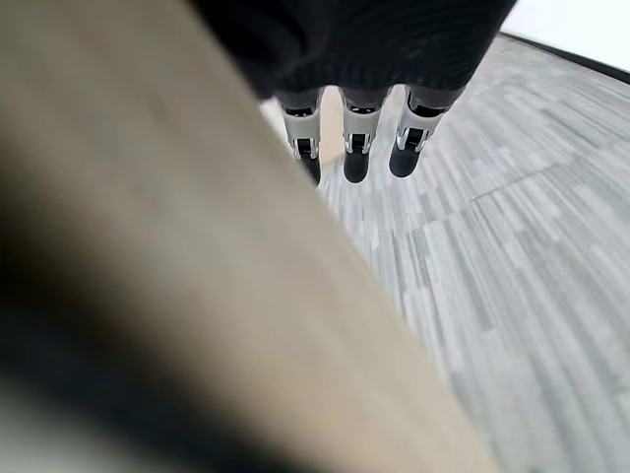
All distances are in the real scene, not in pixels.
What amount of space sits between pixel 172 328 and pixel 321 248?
53 millimetres

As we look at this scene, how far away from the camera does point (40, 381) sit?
0.272 feet

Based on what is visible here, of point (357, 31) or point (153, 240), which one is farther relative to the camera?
point (153, 240)

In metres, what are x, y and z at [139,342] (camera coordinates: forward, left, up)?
(0.089, 0.046, -0.026)

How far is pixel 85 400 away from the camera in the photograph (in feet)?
0.29

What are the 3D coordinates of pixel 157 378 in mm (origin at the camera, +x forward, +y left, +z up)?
(93, 42, -38)

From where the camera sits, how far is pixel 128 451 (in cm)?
9.8

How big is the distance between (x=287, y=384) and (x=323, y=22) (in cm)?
10.2

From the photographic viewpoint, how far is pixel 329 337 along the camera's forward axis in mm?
118

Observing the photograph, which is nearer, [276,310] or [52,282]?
[52,282]

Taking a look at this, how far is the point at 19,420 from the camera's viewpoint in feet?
0.28

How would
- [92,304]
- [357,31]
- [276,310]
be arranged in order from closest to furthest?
1. [357,31]
2. [92,304]
3. [276,310]

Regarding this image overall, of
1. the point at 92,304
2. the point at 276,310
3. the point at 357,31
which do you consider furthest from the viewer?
the point at 276,310

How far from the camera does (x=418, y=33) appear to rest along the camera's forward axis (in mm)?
61

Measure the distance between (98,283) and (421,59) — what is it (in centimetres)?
9.1

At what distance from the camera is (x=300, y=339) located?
0.11 m

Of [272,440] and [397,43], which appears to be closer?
[397,43]

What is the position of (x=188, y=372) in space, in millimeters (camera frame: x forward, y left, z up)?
(95, 34, -37)

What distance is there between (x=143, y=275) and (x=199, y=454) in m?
0.07

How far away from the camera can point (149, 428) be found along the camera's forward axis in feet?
0.32

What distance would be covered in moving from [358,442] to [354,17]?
0.465ft

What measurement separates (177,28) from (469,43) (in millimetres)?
58

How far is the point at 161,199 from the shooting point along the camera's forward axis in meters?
0.08
